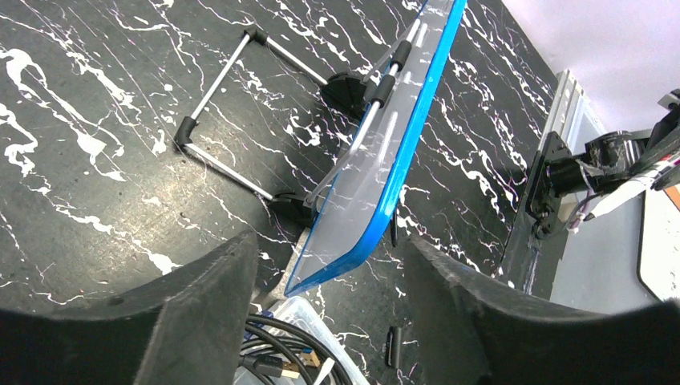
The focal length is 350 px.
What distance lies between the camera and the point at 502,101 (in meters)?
0.579

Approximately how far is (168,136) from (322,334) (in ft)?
0.696

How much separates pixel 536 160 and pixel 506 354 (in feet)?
2.090

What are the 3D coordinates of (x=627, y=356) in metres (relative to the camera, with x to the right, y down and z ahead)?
(0.033, 0.018, 0.039)

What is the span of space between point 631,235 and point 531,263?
0.399 metres

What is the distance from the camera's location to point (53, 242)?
0.792 feet

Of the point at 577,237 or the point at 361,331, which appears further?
the point at 577,237

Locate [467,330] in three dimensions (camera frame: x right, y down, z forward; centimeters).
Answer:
(2.9, 3.0, 7.6)

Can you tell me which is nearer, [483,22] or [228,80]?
[228,80]

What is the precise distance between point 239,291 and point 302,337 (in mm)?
158

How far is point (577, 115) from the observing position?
722mm

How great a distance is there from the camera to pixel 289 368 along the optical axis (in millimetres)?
238

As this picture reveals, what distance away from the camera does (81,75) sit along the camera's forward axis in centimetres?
27.2

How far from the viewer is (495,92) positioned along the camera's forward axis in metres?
0.575

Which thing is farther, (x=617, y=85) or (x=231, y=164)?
(x=617, y=85)

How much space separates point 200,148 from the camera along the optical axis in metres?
0.308

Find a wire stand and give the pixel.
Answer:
[232, 89]

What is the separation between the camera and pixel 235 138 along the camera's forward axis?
0.327m
